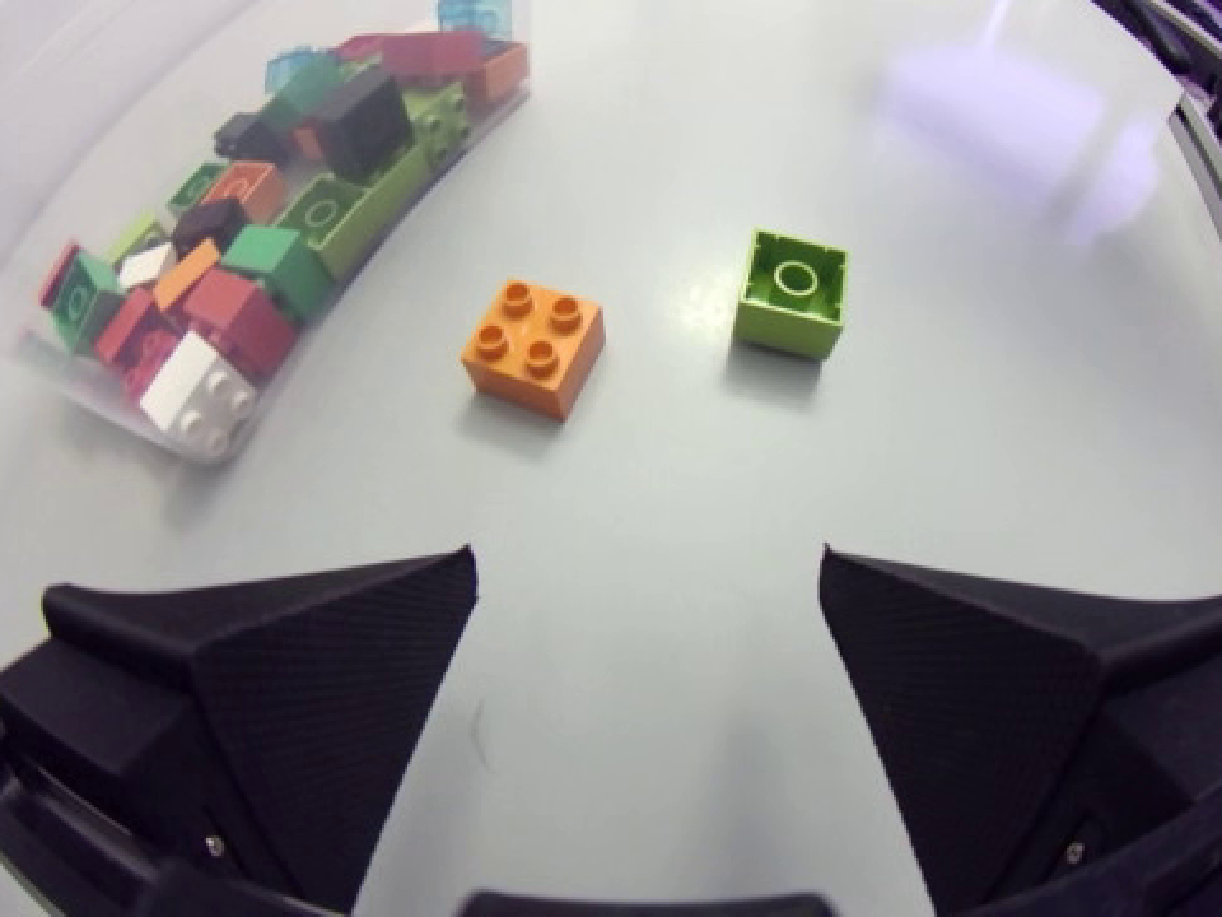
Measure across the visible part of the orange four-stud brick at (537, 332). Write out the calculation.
Real size ≈ 3.5 cm
Edge pixels: (512, 402), (553, 290)
Size in pixels = sqrt((553 - 512)^2 + (402 - 290)^2) = 119 px
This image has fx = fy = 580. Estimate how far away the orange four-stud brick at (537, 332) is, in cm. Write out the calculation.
Distance = focal length * real size / size in pixels = 580 * 3.5 / 119 = 17.1 cm
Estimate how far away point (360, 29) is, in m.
0.137
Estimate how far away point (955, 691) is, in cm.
6.3
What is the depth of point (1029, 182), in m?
0.227
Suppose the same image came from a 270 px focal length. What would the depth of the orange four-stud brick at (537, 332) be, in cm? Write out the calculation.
Distance = focal length * real size / size in pixels = 270 * 3.5 / 119 = 7.9 cm
